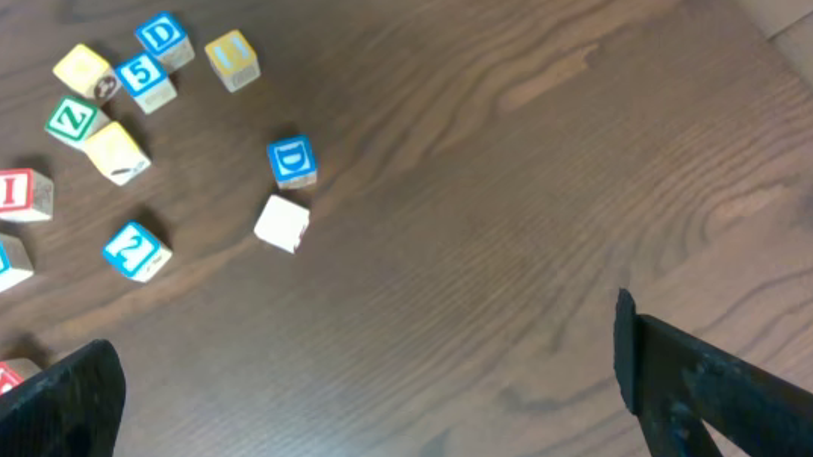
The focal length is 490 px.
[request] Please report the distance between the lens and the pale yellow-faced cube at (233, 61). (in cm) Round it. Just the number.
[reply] 39
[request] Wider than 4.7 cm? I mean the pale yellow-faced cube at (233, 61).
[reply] nope
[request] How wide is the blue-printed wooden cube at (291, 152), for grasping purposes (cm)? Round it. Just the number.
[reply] 3
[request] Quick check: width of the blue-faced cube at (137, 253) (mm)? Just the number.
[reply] 39
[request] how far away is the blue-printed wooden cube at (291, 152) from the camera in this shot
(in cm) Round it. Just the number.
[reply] 37
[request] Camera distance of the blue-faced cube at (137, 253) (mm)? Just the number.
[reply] 337
